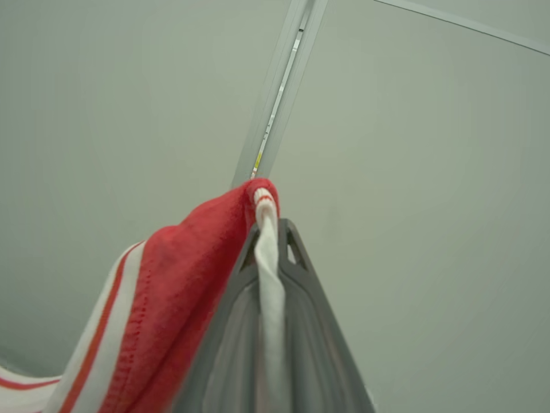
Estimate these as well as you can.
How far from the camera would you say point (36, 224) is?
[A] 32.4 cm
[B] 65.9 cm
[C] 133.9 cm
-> B
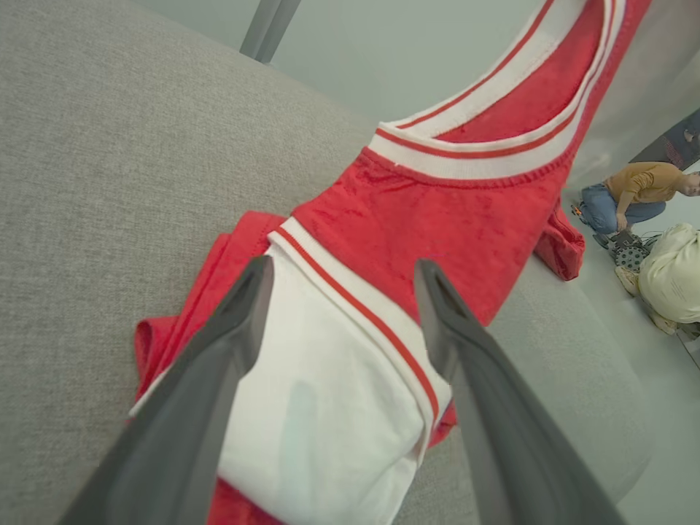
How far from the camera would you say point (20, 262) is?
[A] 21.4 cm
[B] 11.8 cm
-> B
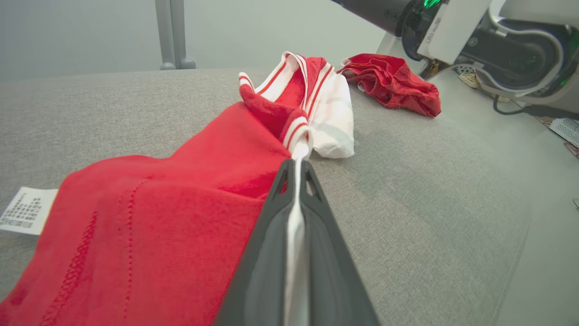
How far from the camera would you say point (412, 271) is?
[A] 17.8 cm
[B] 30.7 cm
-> A
